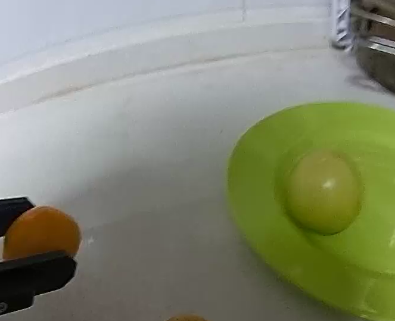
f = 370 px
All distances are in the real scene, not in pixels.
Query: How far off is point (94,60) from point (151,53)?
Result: 0.071m.
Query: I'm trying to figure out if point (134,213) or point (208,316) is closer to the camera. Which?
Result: Point (208,316).
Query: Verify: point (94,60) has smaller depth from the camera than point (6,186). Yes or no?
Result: No.
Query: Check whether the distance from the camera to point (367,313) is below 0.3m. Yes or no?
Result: Yes.
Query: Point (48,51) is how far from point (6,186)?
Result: 0.200m.
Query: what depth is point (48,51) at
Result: 0.420m.
